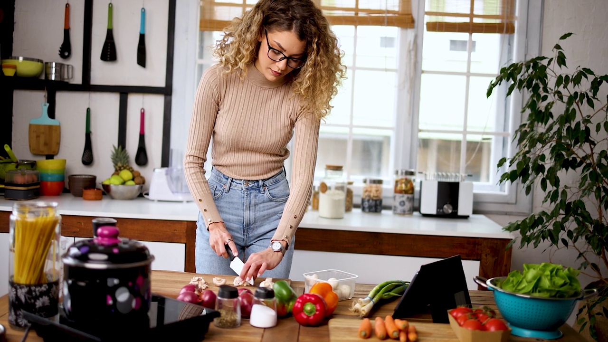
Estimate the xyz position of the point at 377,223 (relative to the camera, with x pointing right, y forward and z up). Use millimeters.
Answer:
(387, 2850, -277)

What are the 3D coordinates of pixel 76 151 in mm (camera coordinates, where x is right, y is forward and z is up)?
(-1434, 3404, 124)

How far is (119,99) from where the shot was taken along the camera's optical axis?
337 cm

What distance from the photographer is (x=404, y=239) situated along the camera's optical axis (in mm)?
2752

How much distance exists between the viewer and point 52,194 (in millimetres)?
3213

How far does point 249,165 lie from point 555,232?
150 centimetres

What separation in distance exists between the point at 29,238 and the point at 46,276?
106mm

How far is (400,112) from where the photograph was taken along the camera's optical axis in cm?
341

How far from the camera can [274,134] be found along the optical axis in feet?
6.63

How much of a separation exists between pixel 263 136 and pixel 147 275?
37.8 inches

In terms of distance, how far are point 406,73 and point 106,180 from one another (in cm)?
193

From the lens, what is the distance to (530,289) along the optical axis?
4.32 feet

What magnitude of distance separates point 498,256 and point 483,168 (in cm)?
86

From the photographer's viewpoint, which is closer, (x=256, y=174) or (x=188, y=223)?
(x=256, y=174)

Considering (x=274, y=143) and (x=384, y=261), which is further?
(x=384, y=261)

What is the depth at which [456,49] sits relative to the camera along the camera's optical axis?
11.1 feet

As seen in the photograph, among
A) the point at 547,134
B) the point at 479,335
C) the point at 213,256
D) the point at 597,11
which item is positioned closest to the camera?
the point at 479,335

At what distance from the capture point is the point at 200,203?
191cm

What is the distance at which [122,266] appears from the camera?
3.52 feet

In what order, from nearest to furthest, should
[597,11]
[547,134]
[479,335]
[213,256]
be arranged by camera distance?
[479,335]
[213,256]
[547,134]
[597,11]

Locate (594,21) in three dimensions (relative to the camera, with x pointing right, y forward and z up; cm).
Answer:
(175, 325, 90)

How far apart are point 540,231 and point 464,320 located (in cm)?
156

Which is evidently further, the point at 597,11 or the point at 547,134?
the point at 597,11
